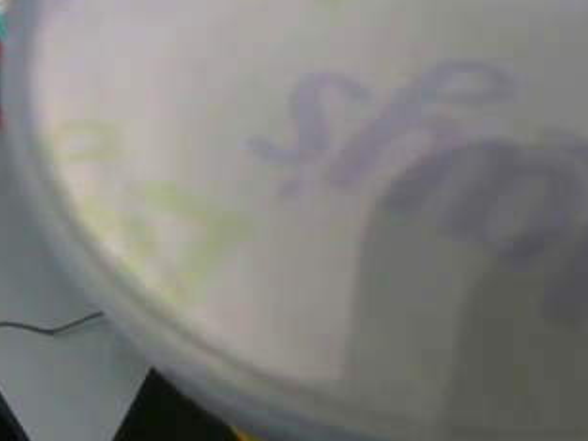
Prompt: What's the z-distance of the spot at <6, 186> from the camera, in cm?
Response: about 154.2 centimetres

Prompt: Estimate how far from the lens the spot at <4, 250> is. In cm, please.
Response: about 146.1 centimetres

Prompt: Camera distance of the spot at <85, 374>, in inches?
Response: about 51.2 inches

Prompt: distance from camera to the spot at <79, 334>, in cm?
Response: about 134.2 centimetres

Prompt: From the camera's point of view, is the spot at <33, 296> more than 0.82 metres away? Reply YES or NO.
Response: YES

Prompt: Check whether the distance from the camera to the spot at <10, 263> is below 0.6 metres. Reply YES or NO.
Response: NO

